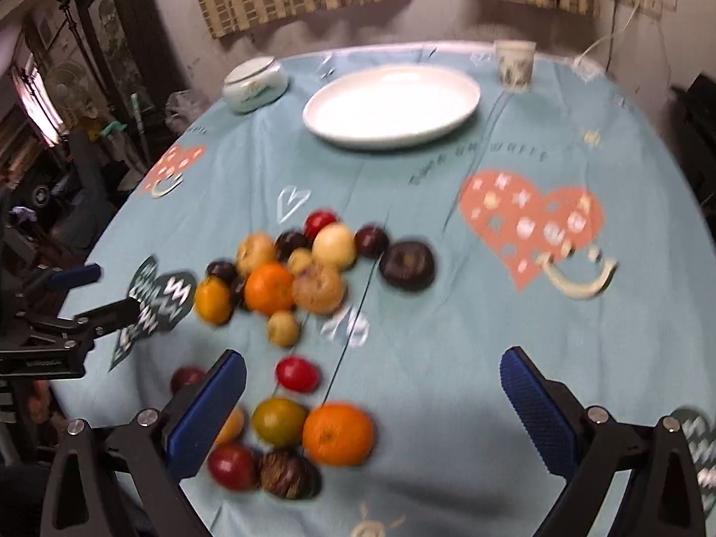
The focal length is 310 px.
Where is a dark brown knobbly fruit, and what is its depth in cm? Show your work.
Position in the image: (407, 265)
Opposite edges: (379, 265), (435, 265)
Apparent size = 435 − 379 = 56 px
Physical size ≈ 4.5 cm
Depth = focal length × physical size / apparent size = 310 × 4.5 / 56 = 24.9 cm
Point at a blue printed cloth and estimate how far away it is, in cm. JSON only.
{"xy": [454, 488], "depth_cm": 15.7}
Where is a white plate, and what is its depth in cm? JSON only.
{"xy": [384, 107], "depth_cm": 41.9}
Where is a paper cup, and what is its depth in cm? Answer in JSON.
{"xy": [515, 55], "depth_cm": 35.8}
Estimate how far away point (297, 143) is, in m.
0.41
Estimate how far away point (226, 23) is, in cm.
90.6
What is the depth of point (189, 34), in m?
1.01
